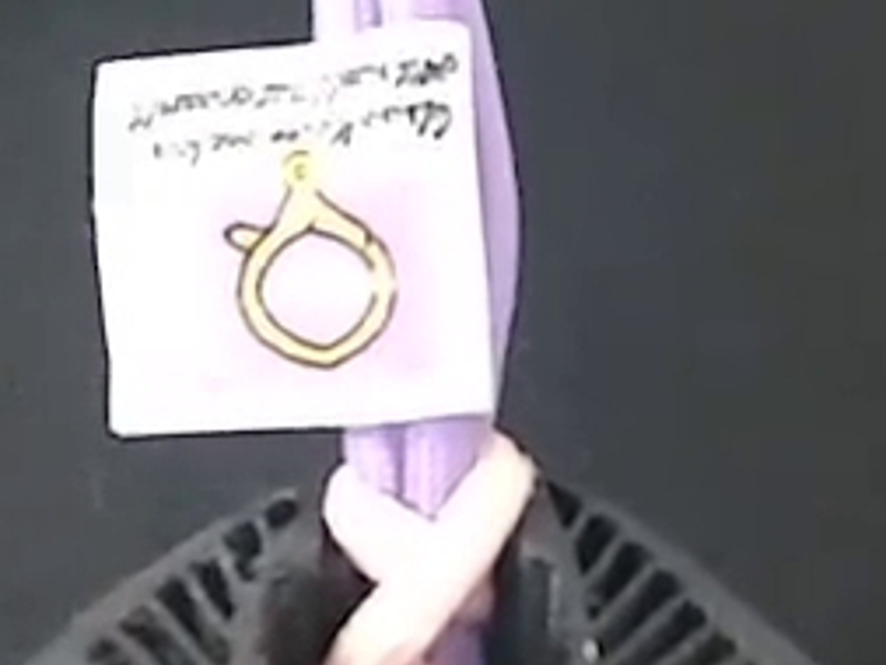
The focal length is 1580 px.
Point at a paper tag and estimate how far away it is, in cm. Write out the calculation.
Position in the image: (288, 194)
Opposite edges: (99, 245), (480, 217)
Size in pixels = sqrt((480 - 99)^2 + (245 - 217)^2) = 382 px
Actual size ≈ 3.2 cm
Distance = focal length * actual size / size in pixels = 1580 * 3.2 / 382 = 13.2 cm
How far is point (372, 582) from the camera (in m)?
0.13
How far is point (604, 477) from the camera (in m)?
0.34
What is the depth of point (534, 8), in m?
0.39
